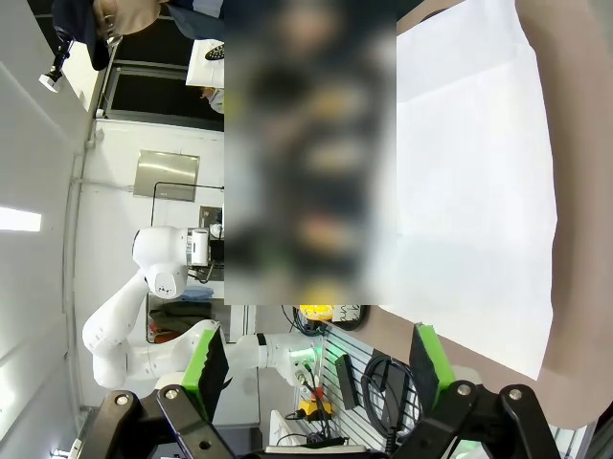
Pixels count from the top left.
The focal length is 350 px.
pixel 138,211 distance from viewpoint (mm): 3298
3D distance between pixel 176,178 and pixel 322,407 (mm): 3054
deeper of pixel 23,275 and pixel 306,392: pixel 23,275
closer one (pixel 557,416, pixel 176,178): pixel 557,416
pixel 283,343 camera range (mm): 992
point-to-point distance pixel 138,211–pixel 283,343 (mm): 2873
